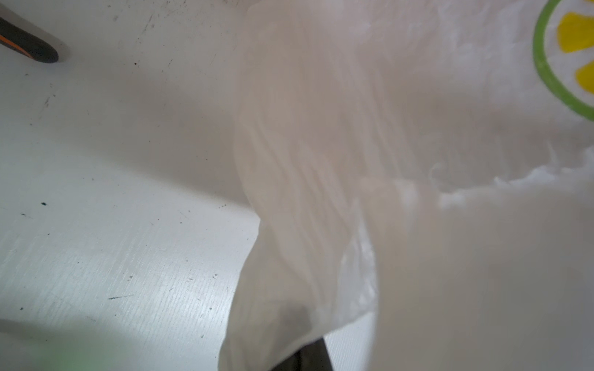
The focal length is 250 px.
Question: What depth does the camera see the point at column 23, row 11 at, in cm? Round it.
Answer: 17cm

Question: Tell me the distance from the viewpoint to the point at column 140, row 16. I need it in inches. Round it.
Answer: 8in

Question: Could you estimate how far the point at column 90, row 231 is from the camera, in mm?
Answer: 194mm

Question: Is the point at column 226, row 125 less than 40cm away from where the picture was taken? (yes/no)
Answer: Yes

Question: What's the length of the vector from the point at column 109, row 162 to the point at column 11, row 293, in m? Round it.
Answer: 0.10m

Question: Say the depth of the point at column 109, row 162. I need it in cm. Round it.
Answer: 20cm

